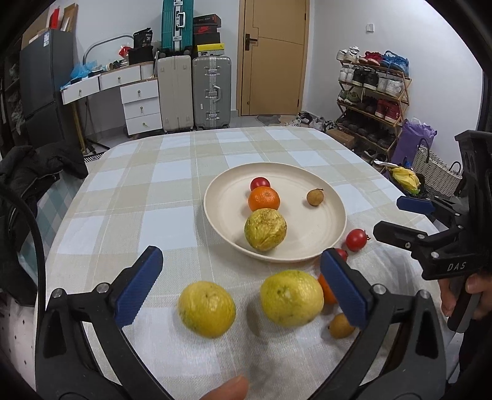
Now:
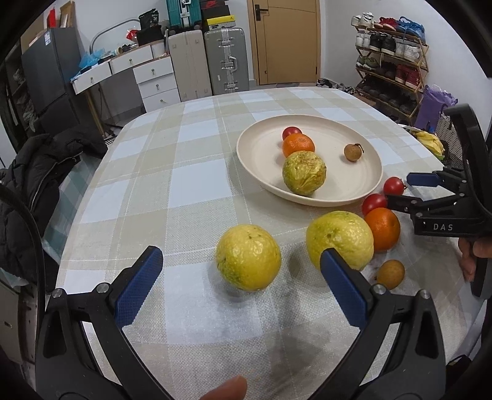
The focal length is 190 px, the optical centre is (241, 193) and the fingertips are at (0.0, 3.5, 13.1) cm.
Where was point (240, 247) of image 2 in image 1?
[197, 304]
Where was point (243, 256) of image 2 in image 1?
[200, 312]
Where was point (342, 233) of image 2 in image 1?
[291, 290]
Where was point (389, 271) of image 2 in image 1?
[340, 323]
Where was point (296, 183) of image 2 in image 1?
[256, 242]
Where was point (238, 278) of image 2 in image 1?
[195, 328]
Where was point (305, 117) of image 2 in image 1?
[276, 164]
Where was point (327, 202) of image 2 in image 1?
[284, 260]
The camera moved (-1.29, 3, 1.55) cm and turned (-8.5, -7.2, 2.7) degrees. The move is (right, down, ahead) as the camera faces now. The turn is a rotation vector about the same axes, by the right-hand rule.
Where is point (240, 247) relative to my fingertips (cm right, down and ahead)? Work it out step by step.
In image 1: (197, 304)
Lens distortion: too large to triangulate
Estimated depth: about 12.4 cm
Right of the camera: about -0.1 cm
Down from the camera: about 3.7 cm
From the fingertips = (right, down, depth) - fingertips = (-0.1, 3.7, 12.4) - (0.0, 3.5, 13.1) = (-0.1, 0.2, -0.7) cm
Would closing now pinch that exact spot? yes
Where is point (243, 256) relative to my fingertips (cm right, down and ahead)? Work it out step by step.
In image 1: (200, 312)
Lens distortion: too large to triangulate
Estimated depth: about 12.1 cm
Right of the camera: about 0.2 cm
Down from the camera: about 4.2 cm
From the fingertips = (right, down, depth) - fingertips = (0.2, 4.2, 12.1) - (0.0, 3.5, 13.1) = (0.2, 0.7, -1.0) cm
Would closing now pinch that exact spot? yes
